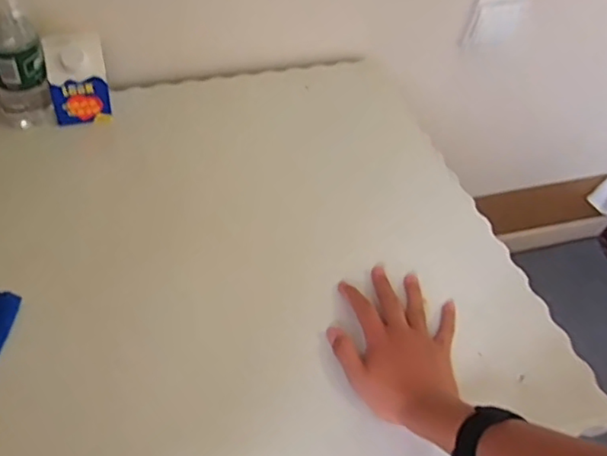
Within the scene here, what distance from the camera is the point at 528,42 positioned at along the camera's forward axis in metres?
1.241

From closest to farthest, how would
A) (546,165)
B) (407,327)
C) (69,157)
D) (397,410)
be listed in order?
(397,410) < (407,327) < (69,157) < (546,165)

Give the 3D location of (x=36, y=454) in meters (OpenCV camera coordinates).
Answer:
(-0.235, 0.198, 0.482)

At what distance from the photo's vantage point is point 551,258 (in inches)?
61.40

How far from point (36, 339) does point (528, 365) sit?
496 mm

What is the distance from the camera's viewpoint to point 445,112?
1337 mm

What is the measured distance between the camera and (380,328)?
0.596 metres

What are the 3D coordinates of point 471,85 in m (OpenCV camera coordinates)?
(0.343, -0.299, 1.306)

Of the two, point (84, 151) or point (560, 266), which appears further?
point (560, 266)

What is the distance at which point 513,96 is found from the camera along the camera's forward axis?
130.9 centimetres

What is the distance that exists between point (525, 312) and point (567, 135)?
842mm

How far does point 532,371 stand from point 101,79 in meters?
0.587

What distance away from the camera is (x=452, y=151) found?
138.2cm

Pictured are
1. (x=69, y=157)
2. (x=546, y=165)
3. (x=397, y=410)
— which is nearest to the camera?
(x=397, y=410)

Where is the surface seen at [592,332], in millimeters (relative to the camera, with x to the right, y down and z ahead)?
(663, 247, 1471)

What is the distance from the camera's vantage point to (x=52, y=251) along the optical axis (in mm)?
632

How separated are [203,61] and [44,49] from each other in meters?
0.392

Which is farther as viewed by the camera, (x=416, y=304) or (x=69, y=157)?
(x=69, y=157)

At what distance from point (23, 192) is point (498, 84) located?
3.262 feet

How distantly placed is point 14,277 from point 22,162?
7.25 inches

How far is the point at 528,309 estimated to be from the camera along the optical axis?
2.200 ft

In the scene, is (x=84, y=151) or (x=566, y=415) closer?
(x=566, y=415)

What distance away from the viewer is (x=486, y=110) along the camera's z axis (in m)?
1.336
